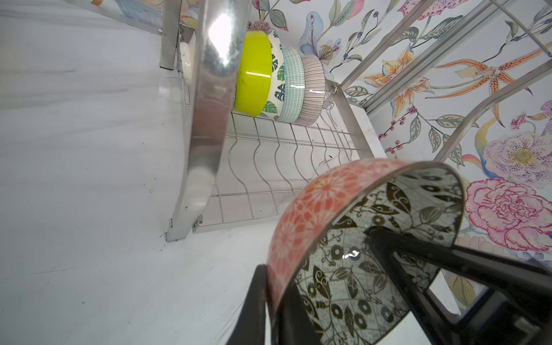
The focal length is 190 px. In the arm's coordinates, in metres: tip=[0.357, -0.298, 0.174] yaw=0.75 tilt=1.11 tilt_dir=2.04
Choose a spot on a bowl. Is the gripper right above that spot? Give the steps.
Bowl: at (256, 65)
Spot straight below the gripper: (198, 292)
Gap right in the image ≈ 0.000 m
Gap up in the image ≈ 0.229 m
Image right, in the arm's axes = (cos(yaw), sin(yaw)) = (cos(0.75), sin(0.75)) = (0.732, 0.682)
Image up, in the arm's axes = (-sin(yaw), cos(yaw)) = (-0.682, 0.732)
Move = gap right × image right + gap up × image up = 0.000 × (0.732, 0.682) + 0.229 × (-0.682, 0.732) = (-0.156, 0.168) m
Target = tip + move = (0.357, -0.298) + (-0.156, 0.168) = (0.201, -0.130) m
Length of the move = √((-0.156)² + 0.168²) = 0.229 m
Lined up (within 0.02 m)? 0.229 ≥ 0.02, so no
